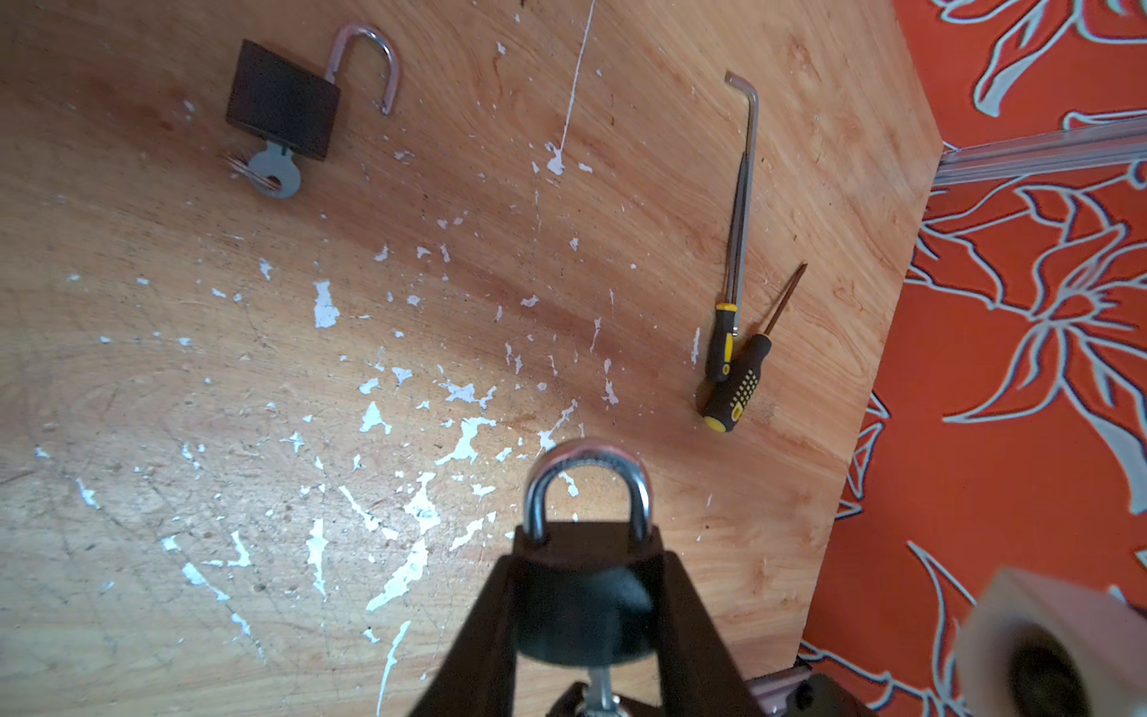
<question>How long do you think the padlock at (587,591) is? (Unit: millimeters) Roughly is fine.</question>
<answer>approx. 45 mm</answer>
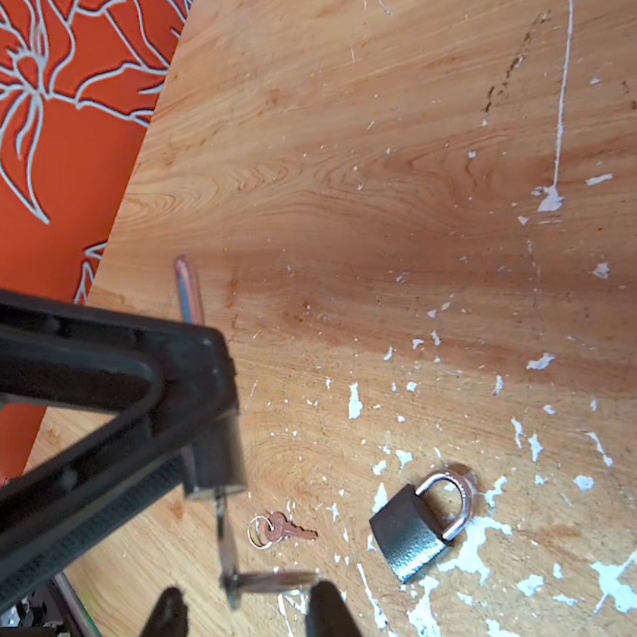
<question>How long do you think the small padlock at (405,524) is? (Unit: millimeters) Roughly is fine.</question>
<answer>approx. 55 mm</answer>
